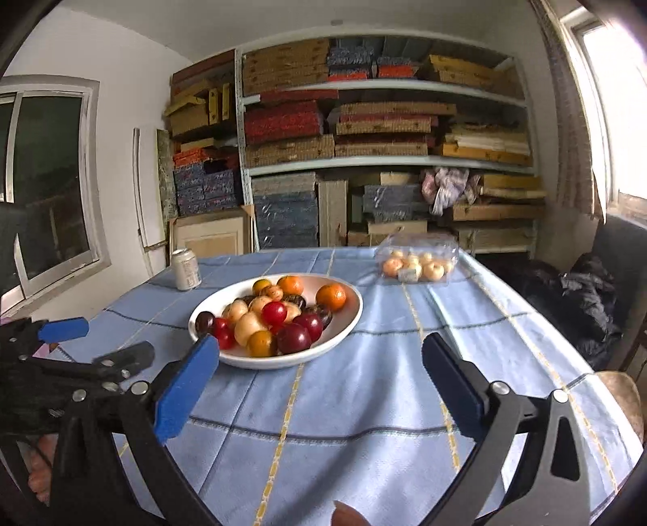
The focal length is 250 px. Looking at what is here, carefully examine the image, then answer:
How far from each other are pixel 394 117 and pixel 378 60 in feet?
1.56

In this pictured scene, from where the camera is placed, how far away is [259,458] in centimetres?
16.2

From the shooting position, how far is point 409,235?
549mm

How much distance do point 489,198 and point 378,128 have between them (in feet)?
2.42

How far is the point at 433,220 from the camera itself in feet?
4.38

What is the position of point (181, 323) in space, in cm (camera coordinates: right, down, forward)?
(-24.3, 10.0, 38.0)

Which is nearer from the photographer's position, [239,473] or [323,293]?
[239,473]

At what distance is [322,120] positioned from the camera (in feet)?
4.09

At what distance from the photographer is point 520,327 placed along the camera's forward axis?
0.27 m

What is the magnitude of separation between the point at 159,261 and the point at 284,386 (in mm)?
1634

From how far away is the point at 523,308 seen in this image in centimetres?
31.1

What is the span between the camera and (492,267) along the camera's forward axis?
123.2 cm

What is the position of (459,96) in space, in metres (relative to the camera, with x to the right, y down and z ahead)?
(0.862, -1.050, 1.089)

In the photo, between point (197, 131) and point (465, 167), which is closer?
point (465, 167)

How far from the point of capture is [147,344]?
0.431ft

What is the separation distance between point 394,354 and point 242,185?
4.835 feet

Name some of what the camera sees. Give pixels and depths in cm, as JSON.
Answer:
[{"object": "white bowl", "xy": [354, 319], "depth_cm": 30.2}, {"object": "white drink can", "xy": [187, 268], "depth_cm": 50.9}]

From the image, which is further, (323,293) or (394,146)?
(394,146)
